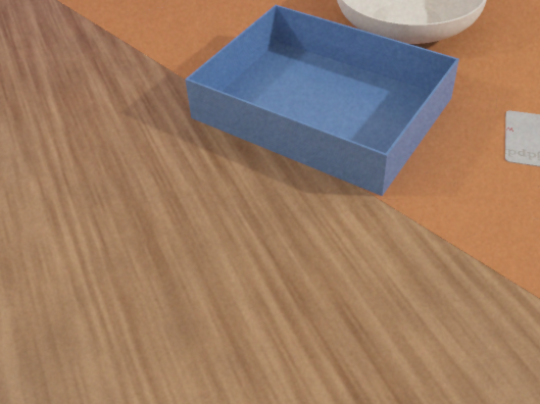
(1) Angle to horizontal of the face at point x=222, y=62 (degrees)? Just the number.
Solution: 90
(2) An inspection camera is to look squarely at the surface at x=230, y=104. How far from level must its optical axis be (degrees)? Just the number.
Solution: 0
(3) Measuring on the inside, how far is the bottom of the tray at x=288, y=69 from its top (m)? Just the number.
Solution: 0.033
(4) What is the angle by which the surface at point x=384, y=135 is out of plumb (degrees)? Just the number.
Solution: 90
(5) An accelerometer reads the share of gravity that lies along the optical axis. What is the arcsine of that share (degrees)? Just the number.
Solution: 47
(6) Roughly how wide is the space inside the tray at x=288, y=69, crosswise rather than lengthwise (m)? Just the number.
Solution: 0.112
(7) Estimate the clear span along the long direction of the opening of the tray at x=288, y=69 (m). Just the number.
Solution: 0.149
